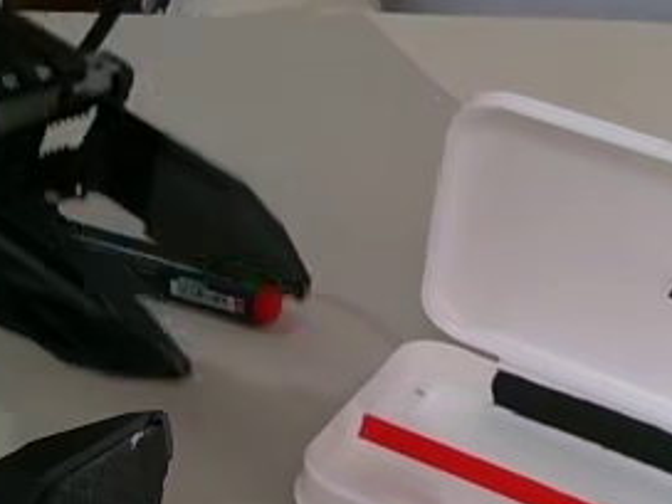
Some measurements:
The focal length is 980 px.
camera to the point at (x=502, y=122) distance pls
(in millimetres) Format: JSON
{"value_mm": 272}
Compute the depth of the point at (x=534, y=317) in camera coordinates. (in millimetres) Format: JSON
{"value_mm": 288}
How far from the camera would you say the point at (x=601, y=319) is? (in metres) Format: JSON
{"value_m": 0.280}
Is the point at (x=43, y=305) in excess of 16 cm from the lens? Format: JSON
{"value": true}
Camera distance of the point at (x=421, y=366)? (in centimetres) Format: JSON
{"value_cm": 33.6}
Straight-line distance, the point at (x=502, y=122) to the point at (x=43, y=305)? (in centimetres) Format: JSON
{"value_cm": 13.1}
